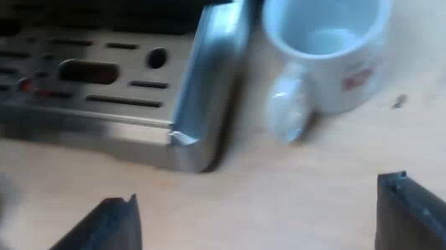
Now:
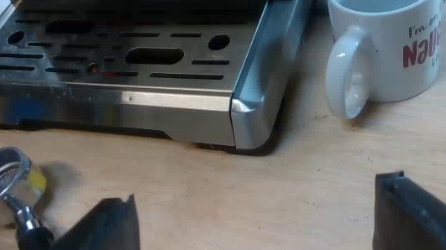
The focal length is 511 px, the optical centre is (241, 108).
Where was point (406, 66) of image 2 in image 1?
[345, 90]
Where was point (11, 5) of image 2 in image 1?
out of view
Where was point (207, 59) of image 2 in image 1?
[145, 81]
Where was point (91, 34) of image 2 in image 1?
[19, 39]
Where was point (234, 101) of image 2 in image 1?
[175, 133]
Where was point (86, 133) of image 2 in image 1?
[29, 141]
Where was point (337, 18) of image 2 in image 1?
[275, 49]
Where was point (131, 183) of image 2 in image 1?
[80, 200]
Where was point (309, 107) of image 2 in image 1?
[253, 117]
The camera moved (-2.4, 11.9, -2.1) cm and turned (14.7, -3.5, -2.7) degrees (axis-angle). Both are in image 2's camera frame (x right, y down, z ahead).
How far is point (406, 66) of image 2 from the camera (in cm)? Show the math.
Match in image 1: (345, 90)
Lens distortion: small
With the camera's turn undone = (345, 90) rotated by (-14.7, 3.5, 2.7) degrees = (379, 230)
Disparity in y = 230 - 66 = 164 px
Pixels from centre = 230 - 108 = 122 px
Depth = (focal length · move down - pixels from centre · move ahead) / disparity = (511 · 11.9 - 122 · (-2.1)) / 164 = (6080.9 - (-256.2)) / 164 = 6337.1 / 164 = 38.6 cm
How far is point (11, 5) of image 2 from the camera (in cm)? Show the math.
Match in image 1: out of view, so can't triangulate
Depth ≈ 56.5 cm
